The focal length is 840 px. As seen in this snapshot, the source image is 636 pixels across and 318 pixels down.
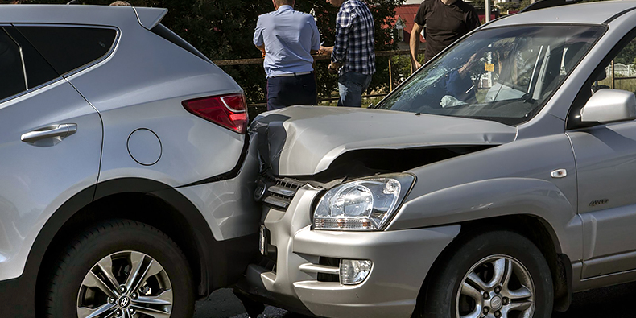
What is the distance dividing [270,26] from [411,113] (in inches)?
142

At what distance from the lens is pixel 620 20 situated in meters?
4.52

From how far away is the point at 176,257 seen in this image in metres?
3.96

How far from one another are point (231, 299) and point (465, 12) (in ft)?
15.4

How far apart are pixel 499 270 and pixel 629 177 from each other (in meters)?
0.86

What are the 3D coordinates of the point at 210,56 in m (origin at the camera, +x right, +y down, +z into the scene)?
(-3.81, -3.62, 29.83)

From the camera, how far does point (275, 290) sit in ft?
13.0

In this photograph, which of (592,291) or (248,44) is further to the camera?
(248,44)

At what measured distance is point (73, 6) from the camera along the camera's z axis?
4.03 m

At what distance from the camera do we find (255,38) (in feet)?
26.8

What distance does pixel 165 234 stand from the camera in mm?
3985

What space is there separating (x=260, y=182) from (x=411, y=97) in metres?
1.37

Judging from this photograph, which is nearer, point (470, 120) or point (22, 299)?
point (22, 299)

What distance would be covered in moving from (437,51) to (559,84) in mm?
4656

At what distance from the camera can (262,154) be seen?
448cm

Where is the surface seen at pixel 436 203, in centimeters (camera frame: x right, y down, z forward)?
(52, 19, 372)

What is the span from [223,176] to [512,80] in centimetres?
171

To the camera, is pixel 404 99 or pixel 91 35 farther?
pixel 404 99

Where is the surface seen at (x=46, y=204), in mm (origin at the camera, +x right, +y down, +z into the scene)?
(-1178, 199, 3624)

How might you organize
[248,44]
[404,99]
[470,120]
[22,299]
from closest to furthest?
1. [22,299]
2. [470,120]
3. [404,99]
4. [248,44]

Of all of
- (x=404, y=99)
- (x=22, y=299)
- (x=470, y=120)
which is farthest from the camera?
(x=404, y=99)

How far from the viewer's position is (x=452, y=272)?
3.76m

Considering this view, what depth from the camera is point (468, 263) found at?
3795 mm
